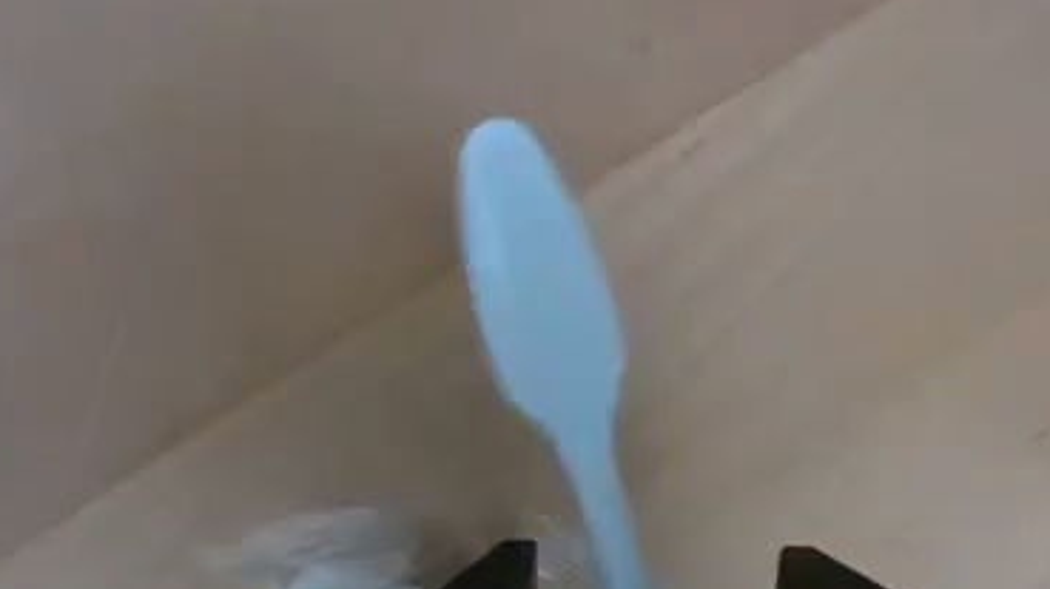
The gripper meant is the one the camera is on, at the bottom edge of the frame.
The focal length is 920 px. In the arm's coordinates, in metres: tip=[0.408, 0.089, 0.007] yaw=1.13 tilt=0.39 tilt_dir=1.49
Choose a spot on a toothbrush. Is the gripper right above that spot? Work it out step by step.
Toothbrush: pixel (576, 442)
Where the gripper would land: (625, 558)
Error right in the image ≈ -0.008 m
Error up in the image ≈ 0.016 m
Image right, in the arm's axes = (cos(yaw), sin(yaw)) = (cos(1.13), sin(1.13)) = (0.427, 0.904)
Image up, in the arm's axes = (-sin(yaw), cos(yaw)) = (-0.904, 0.427)
Move = error right × image right + error up × image up = -0.008 × (0.427, 0.904) + 0.016 × (-0.904, 0.427) = (-0.018, 0.000) m
Target = tip + move = (0.408, 0.089) + (-0.018, 0.000) = (0.390, 0.089) m
Distance to move = √((-0.018)² + 0.000²) = 0.018 m
Lined up (within 0.02 m)? 0.018 < 0.02, so yes
